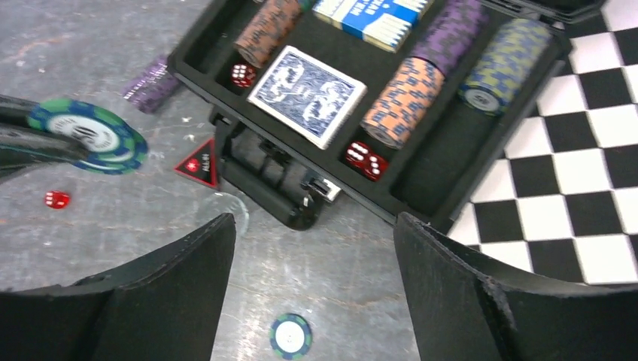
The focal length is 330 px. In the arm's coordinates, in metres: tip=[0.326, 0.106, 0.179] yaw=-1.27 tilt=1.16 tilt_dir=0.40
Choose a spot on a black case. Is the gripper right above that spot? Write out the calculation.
Black case: pixel (428, 182)
Where the gripper would land: (355, 244)
Offset right in the picture ≈ 0.068 m
Offset up in the picture ≈ 0.049 m
Picture right, in the arm's axes = (cos(yaw), sin(yaw)) = (cos(-1.27), sin(-1.27)) = (0.296, -0.955)
Picture up, in the arm's axes = (-sin(yaw), cos(yaw)) = (0.955, 0.296)
Move = offset right × picture right + offset up × picture up = 0.068 × (0.296, -0.955) + 0.049 × (0.955, 0.296) = (0.067, -0.050) m
Goal = tip + move = (0.326, 0.106) + (0.067, -0.050) = (0.393, 0.056) m
Length of the move = √(0.067² + (-0.050)²) = 0.084 m
Lined up (within 0.02 m)? 0.084 ≥ 0.02, so no
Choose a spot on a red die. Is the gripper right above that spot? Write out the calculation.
Red die: pixel (56, 198)
Where the gripper would land: (355, 244)
Offset right in the picture ≈ -0.355 m
Offset up in the picture ≈ 0.059 m
Picture right, in the arm's axes = (cos(yaw), sin(yaw)) = (cos(-1.27), sin(-1.27)) = (0.296, -0.955)
Picture up, in the arm's axes = (-sin(yaw), cos(yaw)) = (0.955, 0.296)
Move = offset right × picture right + offset up × picture up = -0.355 × (0.296, -0.955) + 0.059 × (0.955, 0.296) = (-0.049, 0.356) m
Goal = tip + move = (0.326, 0.106) + (-0.049, 0.356) = (0.277, 0.462) m
Length of the move = √((-0.049)² + 0.356²) = 0.359 m
Lined up (within 0.02 m)? 0.359 ≥ 0.02, so no
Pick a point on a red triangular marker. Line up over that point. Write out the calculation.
Red triangular marker: pixel (195, 167)
Where the gripper would land: (355, 244)
Offset right in the picture ≈ -0.173 m
Offset up in the picture ≈ 0.087 m
Picture right, in the arm's axes = (cos(yaw), sin(yaw)) = (cos(-1.27), sin(-1.27)) = (0.296, -0.955)
Picture up, in the arm's axes = (-sin(yaw), cos(yaw)) = (0.955, 0.296)
Move = offset right × picture right + offset up × picture up = -0.173 × (0.296, -0.955) + 0.087 × (0.955, 0.296) = (0.032, 0.191) m
Goal = tip + move = (0.326, 0.106) + (0.032, 0.191) = (0.358, 0.297) m
Length of the move = √(0.032² + 0.191²) = 0.194 m
Already lined up (within 0.02 m)? 0.194 ≥ 0.02, so no
